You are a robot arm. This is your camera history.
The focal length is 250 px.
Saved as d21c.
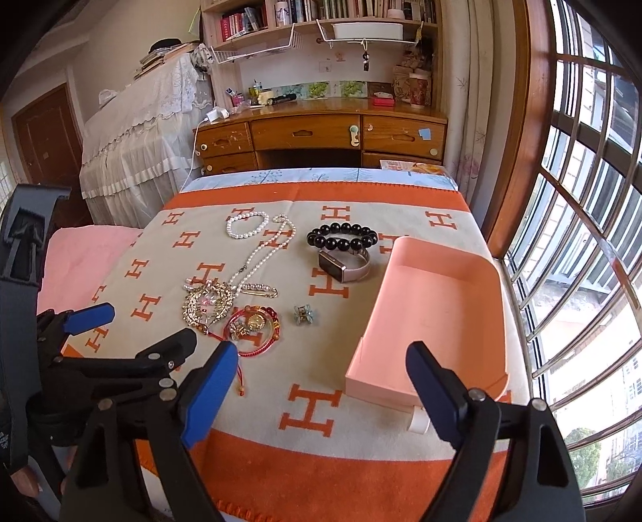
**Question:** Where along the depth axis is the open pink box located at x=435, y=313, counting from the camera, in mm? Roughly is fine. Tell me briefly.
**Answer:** 245 millimeters.

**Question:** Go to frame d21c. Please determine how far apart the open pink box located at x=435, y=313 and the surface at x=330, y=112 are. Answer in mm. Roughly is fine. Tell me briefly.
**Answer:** Estimated: 893 millimeters.

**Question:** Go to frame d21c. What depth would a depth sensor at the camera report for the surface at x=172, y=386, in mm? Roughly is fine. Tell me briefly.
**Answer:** Roughly 78 millimeters from the viewpoint.

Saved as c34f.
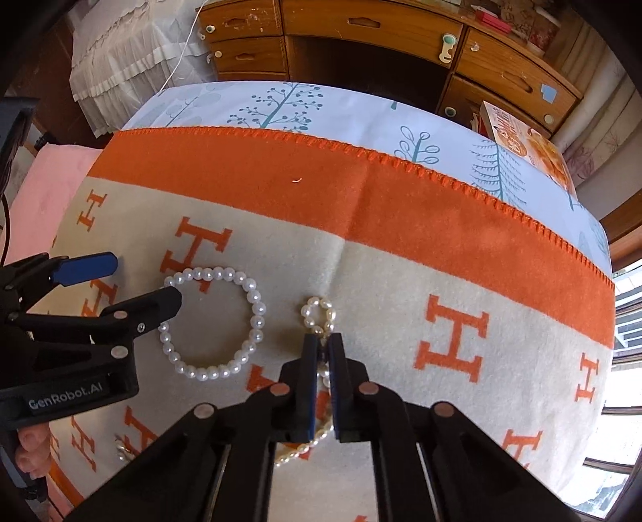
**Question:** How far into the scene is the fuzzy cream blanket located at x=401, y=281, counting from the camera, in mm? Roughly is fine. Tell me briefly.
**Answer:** It's 135 millimeters away.

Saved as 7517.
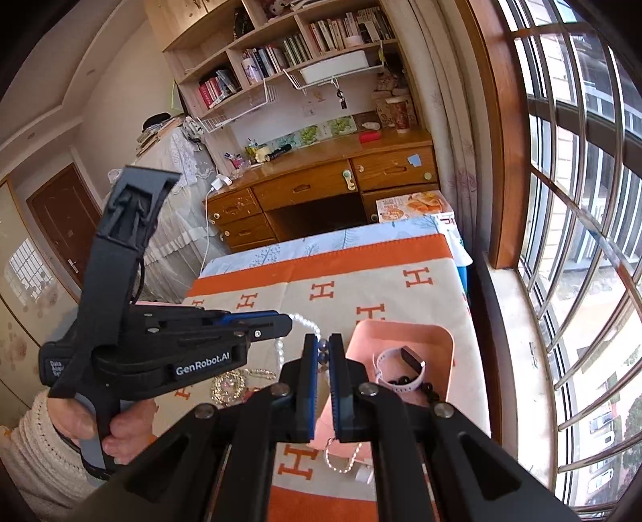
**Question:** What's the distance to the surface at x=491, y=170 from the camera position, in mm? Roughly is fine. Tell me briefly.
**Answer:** Depth: 604 millimeters.

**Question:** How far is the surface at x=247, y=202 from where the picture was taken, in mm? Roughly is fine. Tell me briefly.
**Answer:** Close to 1148 millimeters.

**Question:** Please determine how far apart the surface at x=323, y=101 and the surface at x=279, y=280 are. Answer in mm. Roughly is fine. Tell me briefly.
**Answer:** Somewhere around 1213 millimeters.

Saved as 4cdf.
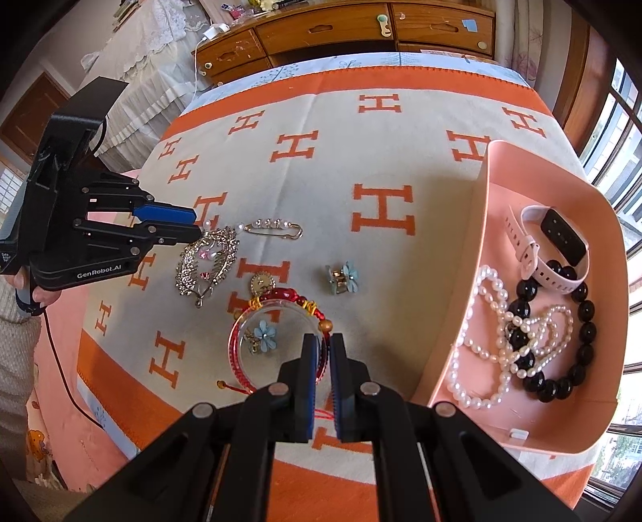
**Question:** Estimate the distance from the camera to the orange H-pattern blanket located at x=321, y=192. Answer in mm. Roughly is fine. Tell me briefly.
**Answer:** About 190 millimeters from the camera.

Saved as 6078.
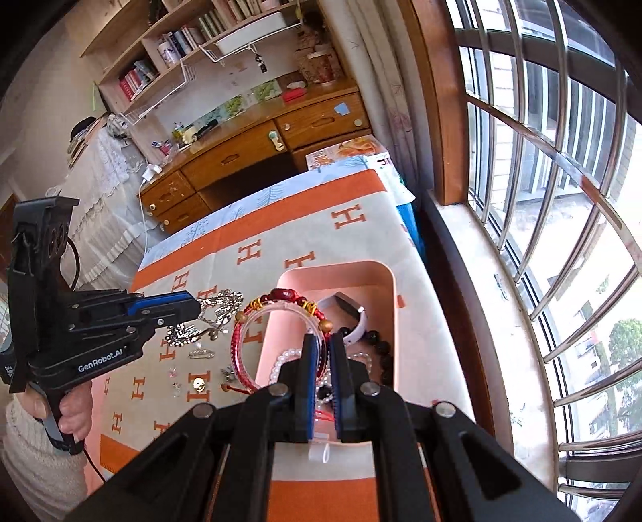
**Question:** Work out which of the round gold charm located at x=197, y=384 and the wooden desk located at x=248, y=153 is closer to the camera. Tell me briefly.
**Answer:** The round gold charm is nearer the lens.

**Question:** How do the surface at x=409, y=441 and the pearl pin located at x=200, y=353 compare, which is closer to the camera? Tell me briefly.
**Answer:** It looks like the surface at x=409, y=441 is nearer.

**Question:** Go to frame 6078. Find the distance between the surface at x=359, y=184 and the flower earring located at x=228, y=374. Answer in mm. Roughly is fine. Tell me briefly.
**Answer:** Best guess: 362 millimeters.

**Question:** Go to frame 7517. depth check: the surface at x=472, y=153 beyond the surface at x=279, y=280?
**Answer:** yes

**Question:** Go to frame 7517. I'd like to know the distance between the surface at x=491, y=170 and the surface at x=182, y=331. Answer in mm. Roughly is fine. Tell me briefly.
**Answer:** Estimated: 879 millimeters.

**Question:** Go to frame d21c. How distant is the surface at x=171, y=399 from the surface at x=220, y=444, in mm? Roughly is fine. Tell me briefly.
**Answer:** Looks like 153 millimeters.

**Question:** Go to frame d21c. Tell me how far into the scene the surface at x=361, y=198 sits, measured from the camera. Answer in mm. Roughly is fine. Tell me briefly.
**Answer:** About 416 millimeters.

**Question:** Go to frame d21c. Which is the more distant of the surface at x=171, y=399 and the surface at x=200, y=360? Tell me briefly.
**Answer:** The surface at x=200, y=360, it's more distant.

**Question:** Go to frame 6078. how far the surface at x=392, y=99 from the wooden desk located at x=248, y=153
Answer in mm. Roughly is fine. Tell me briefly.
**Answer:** About 599 millimeters apart.

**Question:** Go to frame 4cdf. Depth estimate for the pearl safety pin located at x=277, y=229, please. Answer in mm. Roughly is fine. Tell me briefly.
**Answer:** Around 189 millimeters.

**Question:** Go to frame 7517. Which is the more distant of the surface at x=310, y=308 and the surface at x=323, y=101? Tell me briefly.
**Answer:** The surface at x=323, y=101 sits farther back.

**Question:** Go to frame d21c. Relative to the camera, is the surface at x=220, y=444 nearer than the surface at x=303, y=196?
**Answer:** yes

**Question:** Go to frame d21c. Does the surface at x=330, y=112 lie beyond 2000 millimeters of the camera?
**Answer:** no

